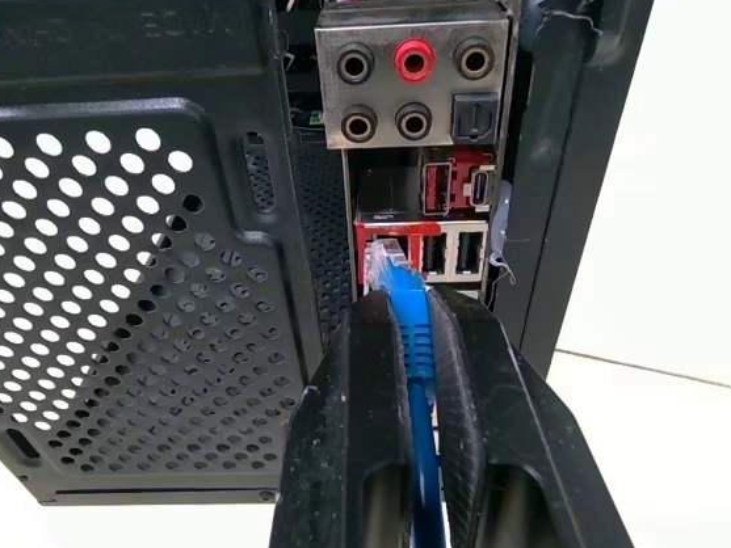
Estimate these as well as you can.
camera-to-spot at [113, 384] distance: 0.161 m
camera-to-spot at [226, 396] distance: 0.165 m
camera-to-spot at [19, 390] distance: 0.161 m
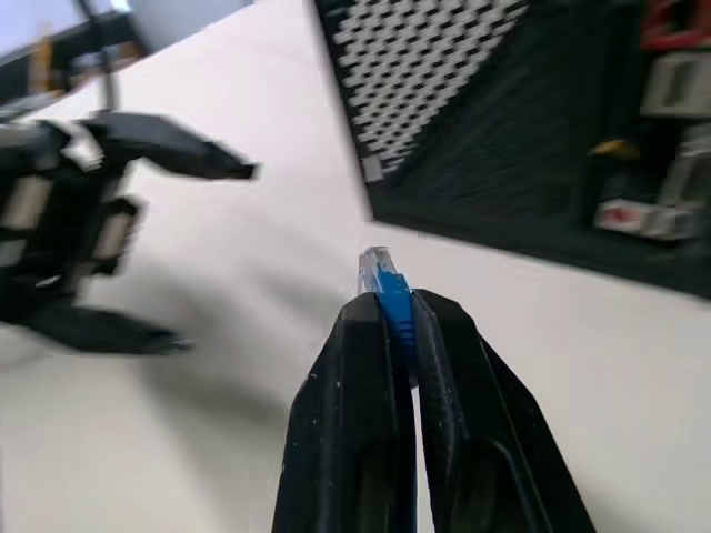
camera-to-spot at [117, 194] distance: 0.180 m
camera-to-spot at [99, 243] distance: 0.177 m
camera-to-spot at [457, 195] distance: 0.235 m
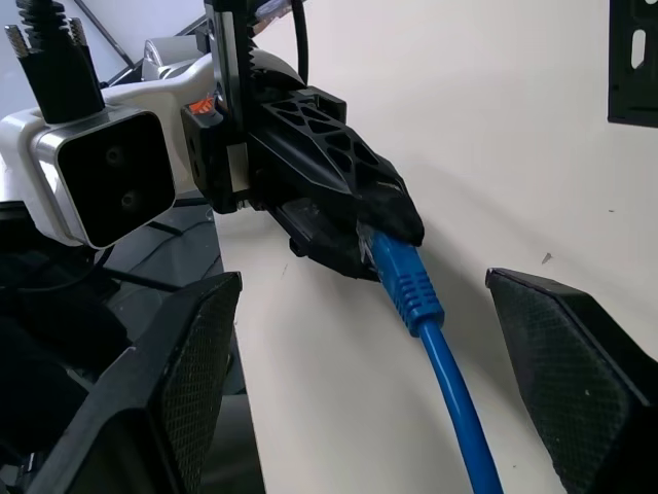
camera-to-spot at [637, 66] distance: 0.196 m
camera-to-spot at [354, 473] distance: 0.170 m
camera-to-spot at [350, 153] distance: 0.121 m
